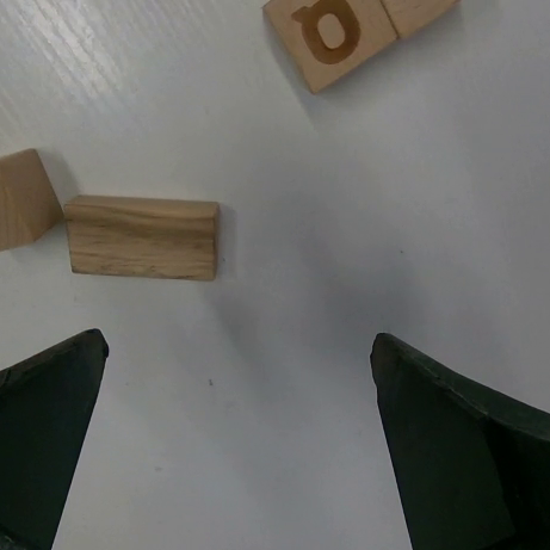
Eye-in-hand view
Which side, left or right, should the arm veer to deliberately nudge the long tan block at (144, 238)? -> left
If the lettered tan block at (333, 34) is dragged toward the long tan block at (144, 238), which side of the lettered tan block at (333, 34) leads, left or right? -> left
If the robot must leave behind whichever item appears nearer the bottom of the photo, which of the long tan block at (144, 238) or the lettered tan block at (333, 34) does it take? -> the lettered tan block
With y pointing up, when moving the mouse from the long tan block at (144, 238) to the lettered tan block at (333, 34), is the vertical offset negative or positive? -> positive
